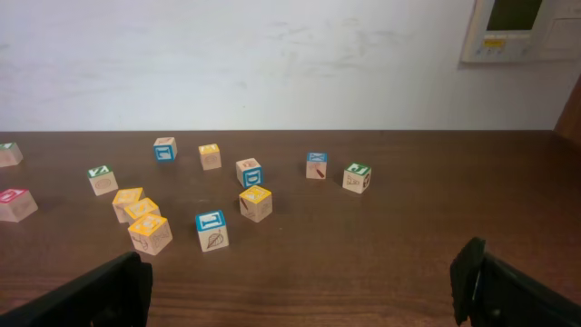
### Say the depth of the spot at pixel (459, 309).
91 mm

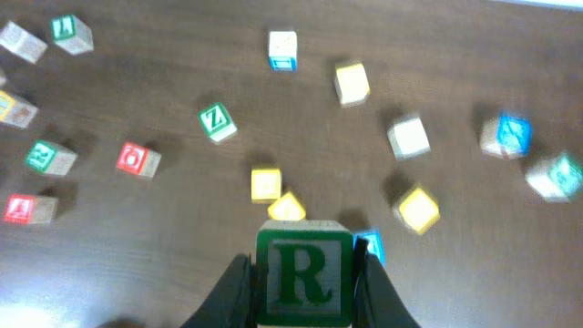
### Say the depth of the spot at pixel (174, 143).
363 mm

